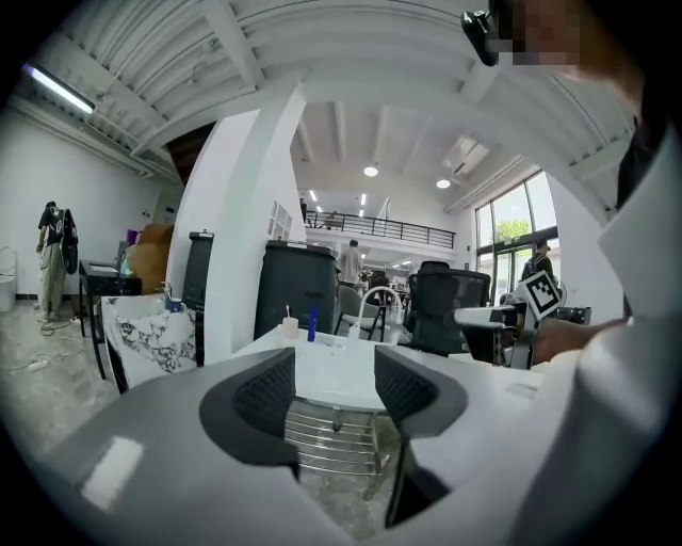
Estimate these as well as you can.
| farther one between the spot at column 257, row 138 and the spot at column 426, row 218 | spot at column 426, row 218 |
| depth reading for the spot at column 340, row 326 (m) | 1.82 |
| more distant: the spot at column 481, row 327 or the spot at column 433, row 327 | spot at column 433, row 327 |
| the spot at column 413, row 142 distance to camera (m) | 4.42 |
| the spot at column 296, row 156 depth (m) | 5.79 |
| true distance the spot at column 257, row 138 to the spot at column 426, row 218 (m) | 7.36 |
